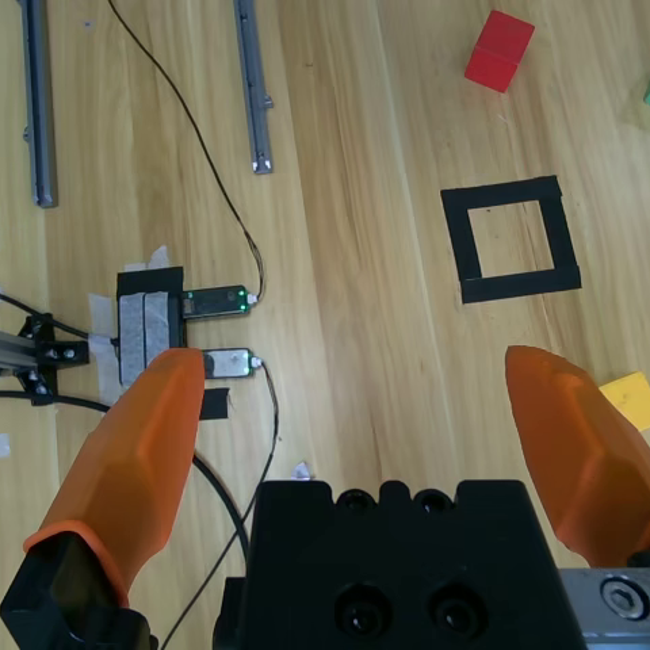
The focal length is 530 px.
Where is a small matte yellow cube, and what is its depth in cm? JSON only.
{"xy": [630, 393], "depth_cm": 39.1}
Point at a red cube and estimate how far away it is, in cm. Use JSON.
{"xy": [499, 53], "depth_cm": 44.3}
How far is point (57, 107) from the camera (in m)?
0.47
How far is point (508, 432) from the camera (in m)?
0.43
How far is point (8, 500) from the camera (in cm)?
41.7
